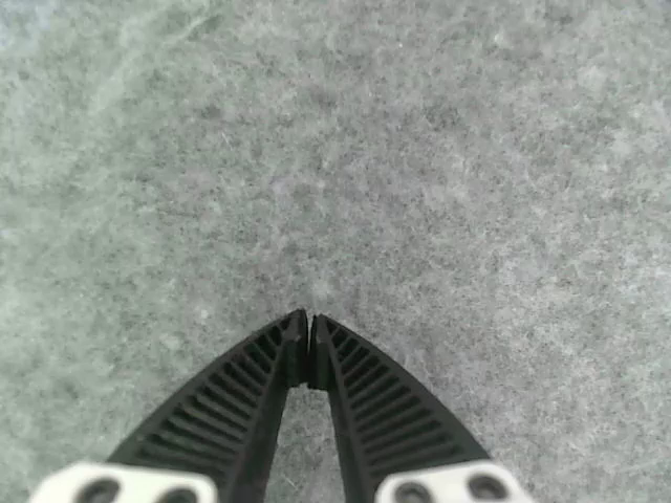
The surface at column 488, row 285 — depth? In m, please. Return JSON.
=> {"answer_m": 0.140}
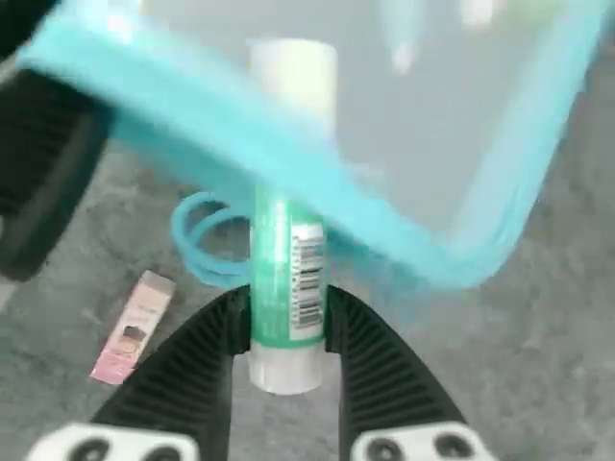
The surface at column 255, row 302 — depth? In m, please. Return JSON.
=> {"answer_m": 0.117}
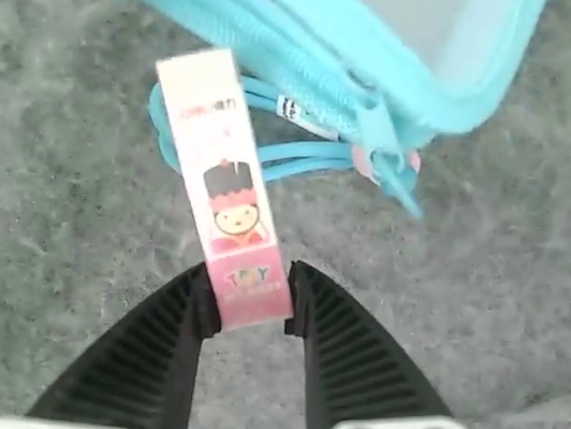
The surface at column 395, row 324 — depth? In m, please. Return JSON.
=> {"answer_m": 0.226}
